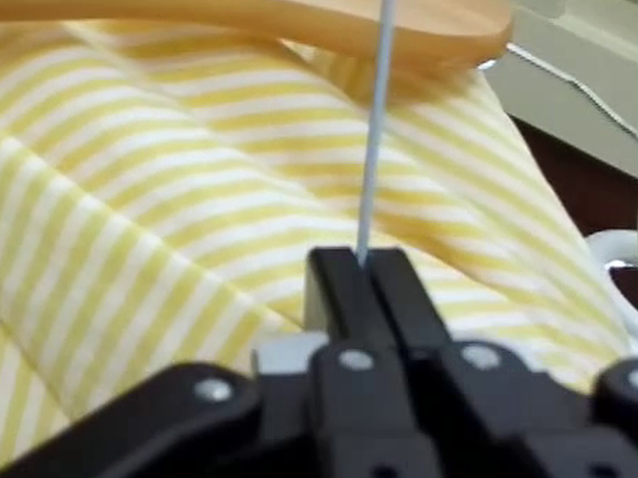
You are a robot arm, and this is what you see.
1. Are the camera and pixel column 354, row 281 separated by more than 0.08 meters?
Yes
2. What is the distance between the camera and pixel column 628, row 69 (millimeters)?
1022 millimeters
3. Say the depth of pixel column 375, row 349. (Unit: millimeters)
133 millimeters
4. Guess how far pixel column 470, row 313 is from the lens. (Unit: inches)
10.1 inches
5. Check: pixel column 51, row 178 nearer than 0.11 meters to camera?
No
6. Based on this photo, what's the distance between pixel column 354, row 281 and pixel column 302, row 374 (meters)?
0.024 meters
